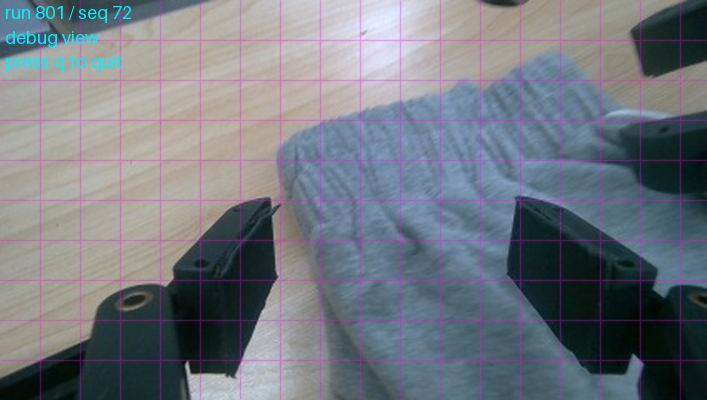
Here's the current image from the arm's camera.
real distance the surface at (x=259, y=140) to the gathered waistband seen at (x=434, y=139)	9.5 centimeters
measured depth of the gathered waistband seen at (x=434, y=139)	14.4 centimeters
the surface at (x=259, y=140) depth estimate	19.2 centimeters
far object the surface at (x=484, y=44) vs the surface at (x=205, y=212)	the surface at (x=484, y=44)
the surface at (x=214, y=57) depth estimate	22.6 centimeters
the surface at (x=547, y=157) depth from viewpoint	14.1 centimeters
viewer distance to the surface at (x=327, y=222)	11.4 centimeters
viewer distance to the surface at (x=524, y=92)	15.5 centimeters
